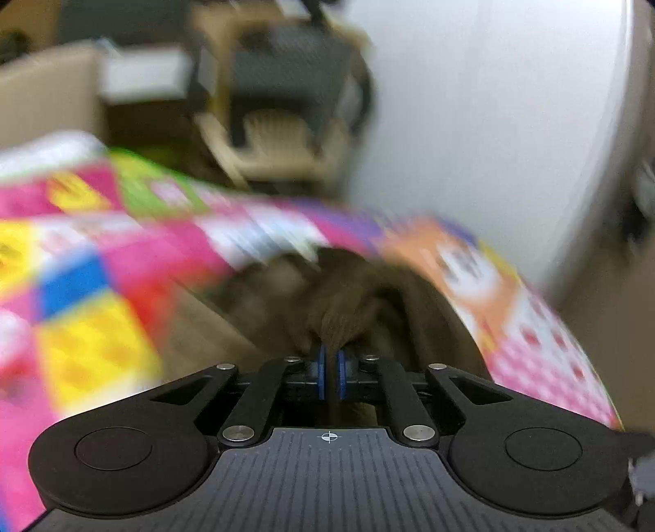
**Question:** which one closer to camera, point x=428, y=186 or point x=537, y=328?
**Answer:** Point x=537, y=328

**Question:** What's the range from the camera to point x=472, y=224?
**Answer:** 73.1 cm

**Question:** Who is nearer to the camera, point x=447, y=116 or point x=102, y=324?
**Answer:** Point x=102, y=324

**Question:** So how far away from us is point x=425, y=258 in this picture?
**Answer:** 40.9 cm

**Question:** How far away does point x=555, y=299 sit from the point where this was shot?
**Answer:** 62.8 cm

